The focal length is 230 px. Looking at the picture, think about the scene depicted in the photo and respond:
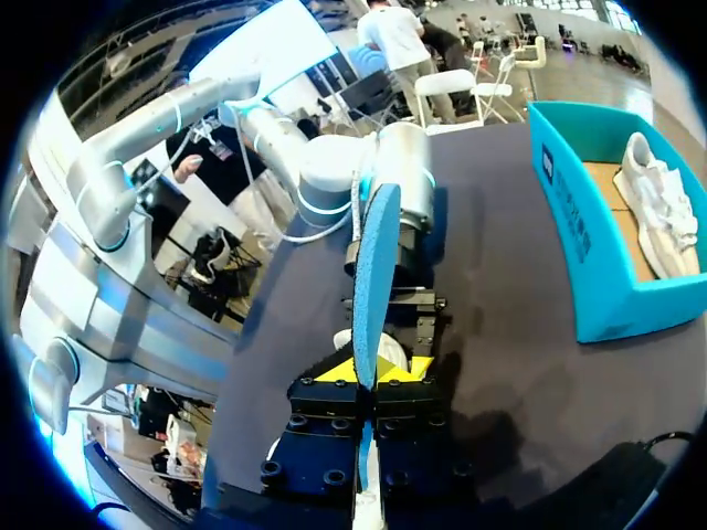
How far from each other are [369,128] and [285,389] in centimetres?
325.5

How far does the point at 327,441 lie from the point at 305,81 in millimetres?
5112

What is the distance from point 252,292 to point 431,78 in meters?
2.289

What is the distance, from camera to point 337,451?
57 millimetres

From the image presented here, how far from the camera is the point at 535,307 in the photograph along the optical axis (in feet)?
0.790

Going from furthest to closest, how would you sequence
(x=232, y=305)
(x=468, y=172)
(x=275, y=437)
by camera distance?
(x=232, y=305), (x=468, y=172), (x=275, y=437)

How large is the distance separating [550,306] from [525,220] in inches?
6.02

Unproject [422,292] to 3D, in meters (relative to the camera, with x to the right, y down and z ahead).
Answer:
(0.060, 0.023, 0.256)

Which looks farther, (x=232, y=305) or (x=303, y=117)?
(x=303, y=117)

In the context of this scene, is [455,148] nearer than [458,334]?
No

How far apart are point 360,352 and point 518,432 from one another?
0.793ft

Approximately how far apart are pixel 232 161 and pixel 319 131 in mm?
2743

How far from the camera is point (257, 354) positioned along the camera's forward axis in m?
0.419

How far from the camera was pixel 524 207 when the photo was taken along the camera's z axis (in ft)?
1.061

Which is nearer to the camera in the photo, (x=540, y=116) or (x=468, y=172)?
(x=540, y=116)

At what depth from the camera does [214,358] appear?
2.137 ft

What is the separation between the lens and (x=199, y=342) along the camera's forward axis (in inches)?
24.51

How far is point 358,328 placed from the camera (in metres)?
0.085

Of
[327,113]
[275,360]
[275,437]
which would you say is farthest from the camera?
[327,113]

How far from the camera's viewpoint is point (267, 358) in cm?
40.2

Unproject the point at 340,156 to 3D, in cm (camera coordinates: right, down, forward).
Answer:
(-4.1, -16.6, 30.4)

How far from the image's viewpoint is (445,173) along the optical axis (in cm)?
46.0

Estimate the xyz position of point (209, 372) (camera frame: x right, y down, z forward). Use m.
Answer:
(-0.558, 0.353, 0.613)
